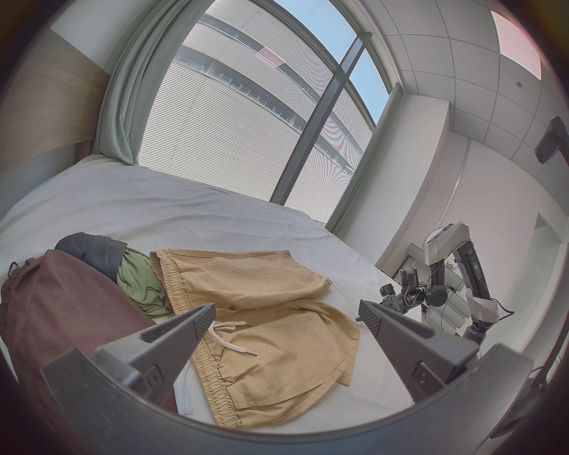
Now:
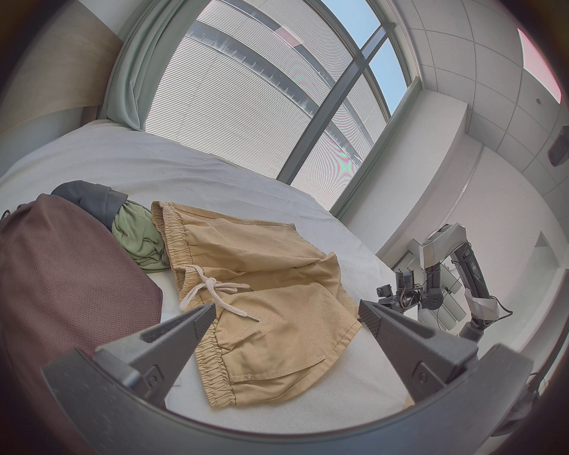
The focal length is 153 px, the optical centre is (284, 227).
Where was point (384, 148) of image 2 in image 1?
[372, 158]
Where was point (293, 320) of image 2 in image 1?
[290, 350]
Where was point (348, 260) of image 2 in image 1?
[345, 278]
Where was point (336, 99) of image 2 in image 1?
[323, 113]
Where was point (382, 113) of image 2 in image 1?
[367, 122]
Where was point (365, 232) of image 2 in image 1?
[363, 243]
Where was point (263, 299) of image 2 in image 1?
[260, 334]
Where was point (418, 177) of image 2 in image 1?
[409, 182]
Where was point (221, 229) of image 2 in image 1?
[216, 268]
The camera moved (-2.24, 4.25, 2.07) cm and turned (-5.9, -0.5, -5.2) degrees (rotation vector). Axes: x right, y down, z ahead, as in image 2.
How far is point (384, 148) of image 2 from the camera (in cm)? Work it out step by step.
Match in image 1: (372, 158)
Lens distortion: too large to triangulate
Estimated depth ≈ 173.4 cm
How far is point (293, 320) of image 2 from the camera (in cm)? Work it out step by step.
Match in image 1: (290, 350)
Lens distortion: too large to triangulate
Estimated depth ≈ 23.5 cm
